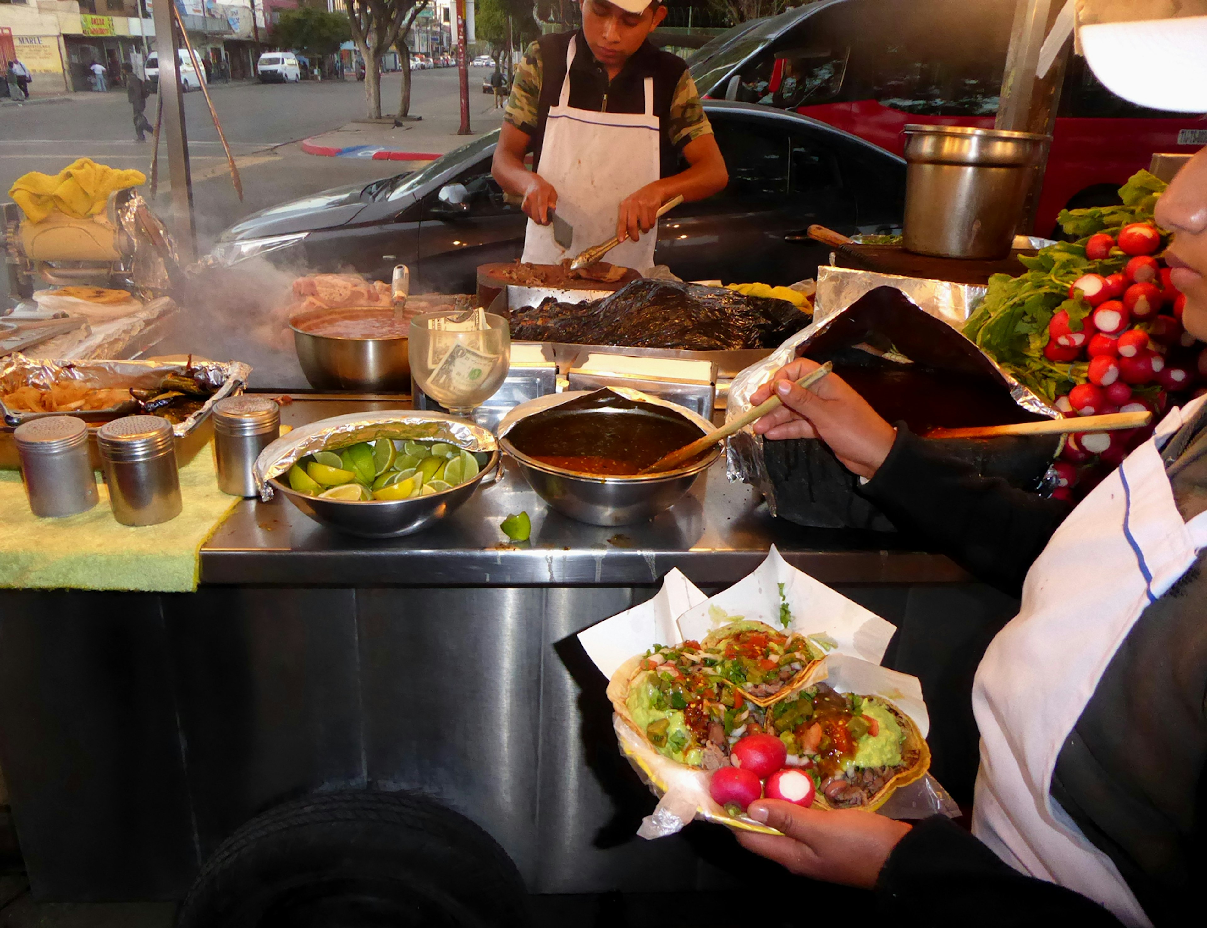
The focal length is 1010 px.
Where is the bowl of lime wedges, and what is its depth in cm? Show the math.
Pixel: (383, 483)
Edge pixels: (277, 490), (496, 466)
Size in the image = sqrt((496 - 277)^2 + (490 - 466)^2) = 220 px
Physical size: about 19.5 cm
Depth = focal length * physical size / size in the image = 1010 * 19.5 / 220 = 89.5 cm
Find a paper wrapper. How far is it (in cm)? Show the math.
Pixel: (814, 621)
Edge pixels: (593, 660), (919, 693)
Size in the image = sqrt((919 - 593)^2 + (693 - 660)^2) = 328 px
Physical size: about 26.8 cm
Depth = focal length * physical size / size in the image = 1010 * 26.8 / 328 = 82.5 cm
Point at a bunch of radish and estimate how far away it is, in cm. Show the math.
Pixel: (1121, 348)
Edge pixels: (1071, 497), (1146, 222)
Size in the image = sqrt((1146 - 1071)^2 + (497 - 222)^2) = 285 px
Physical size: about 27.2 cm
Depth = focal length * physical size / size in the image = 1010 * 27.2 / 285 = 96.4 cm
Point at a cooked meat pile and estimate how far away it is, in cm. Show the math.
Pixel: (663, 319)
Edge pixels: (511, 319), (807, 316)
Size in the image = sqrt((807 - 511)^2 + (319 - 316)^2) = 296 px
Physical size: about 38.5 cm
Depth = focal length * physical size / size in the image = 1010 * 38.5 / 296 = 131.4 cm
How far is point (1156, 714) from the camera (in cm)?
61.4
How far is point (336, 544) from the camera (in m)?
0.89
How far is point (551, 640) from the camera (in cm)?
99.1
